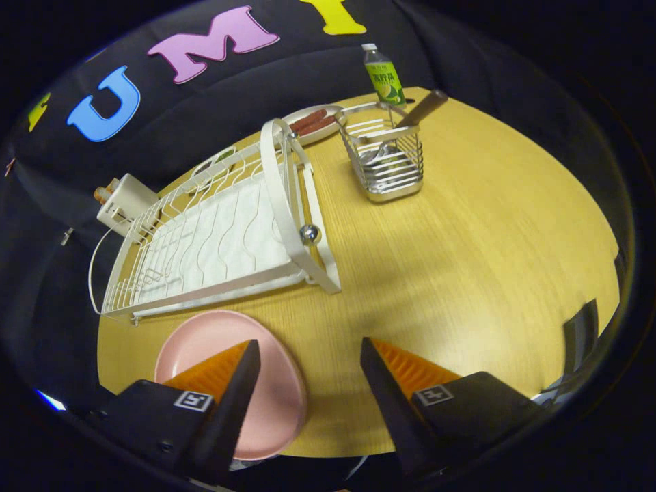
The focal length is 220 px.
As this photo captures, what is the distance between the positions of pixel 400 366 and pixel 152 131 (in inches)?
33.85

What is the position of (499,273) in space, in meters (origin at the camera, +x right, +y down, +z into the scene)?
(0.158, 0.026, 0.159)

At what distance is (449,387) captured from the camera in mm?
64

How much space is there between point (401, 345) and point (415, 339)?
1.3 centimetres

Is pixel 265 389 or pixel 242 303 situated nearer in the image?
pixel 265 389

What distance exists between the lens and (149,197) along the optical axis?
48.0cm

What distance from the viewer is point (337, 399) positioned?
0.143m

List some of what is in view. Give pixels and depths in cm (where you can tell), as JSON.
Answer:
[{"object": "pink plate", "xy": [277, 403], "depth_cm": 14.8}, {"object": "green bottle", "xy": [383, 76]}, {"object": "dish rack", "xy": [215, 239], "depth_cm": 32.5}, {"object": "white box", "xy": [123, 201], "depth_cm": 36.4}, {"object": "wire basket", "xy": [389, 160]}, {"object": "wooden table", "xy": [482, 260], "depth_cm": 17.3}]

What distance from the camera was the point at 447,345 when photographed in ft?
0.470

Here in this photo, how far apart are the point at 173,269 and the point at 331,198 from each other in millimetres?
300

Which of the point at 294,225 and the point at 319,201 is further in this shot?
the point at 319,201

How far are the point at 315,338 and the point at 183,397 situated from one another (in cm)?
14.2

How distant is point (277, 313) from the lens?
21.3 cm

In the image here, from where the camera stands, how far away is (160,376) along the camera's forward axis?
17.7 cm

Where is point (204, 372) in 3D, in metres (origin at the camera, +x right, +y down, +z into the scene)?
(-0.063, 0.076, 0.085)

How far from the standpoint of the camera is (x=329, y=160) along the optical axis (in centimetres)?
34.7

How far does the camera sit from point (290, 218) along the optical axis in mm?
146

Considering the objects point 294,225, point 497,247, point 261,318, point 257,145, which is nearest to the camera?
point 294,225
